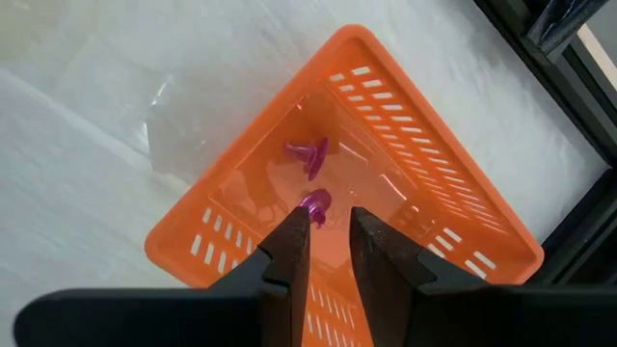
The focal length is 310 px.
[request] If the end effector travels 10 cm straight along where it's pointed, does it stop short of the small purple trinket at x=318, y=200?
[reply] No
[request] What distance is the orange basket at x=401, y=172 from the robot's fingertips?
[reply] ~9.3 cm
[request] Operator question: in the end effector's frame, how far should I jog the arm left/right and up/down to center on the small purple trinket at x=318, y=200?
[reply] 0.3 cm to the left, then 2.3 cm down
